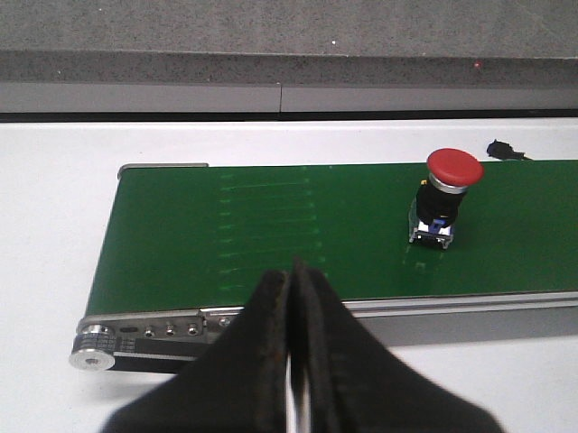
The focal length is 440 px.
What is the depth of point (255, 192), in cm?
39.1
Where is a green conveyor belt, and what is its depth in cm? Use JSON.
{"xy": [195, 234], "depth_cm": 35.4}
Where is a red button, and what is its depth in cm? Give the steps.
Pixel: (452, 166)
Edges: (427, 160), (482, 174)
Span in pixels = sqrt((482 - 427)**2 + (174 - 160)**2) = 57 px
Real span ~ 3.9 cm
Distance = focal length * real span / span in pixels = 440 * 3.9 / 57 = 30.1 cm
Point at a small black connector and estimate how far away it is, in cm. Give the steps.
Pixel: (498, 149)
Edges: (487, 146), (529, 158)
Span in pixels = sqrt((529 - 487)**2 + (158 - 146)**2) = 44 px
Real span ~ 5.3 cm
Distance = focal length * real span / span in pixels = 440 * 5.3 / 44 = 53.0 cm
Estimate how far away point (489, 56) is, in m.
0.550
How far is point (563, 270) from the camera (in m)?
0.351
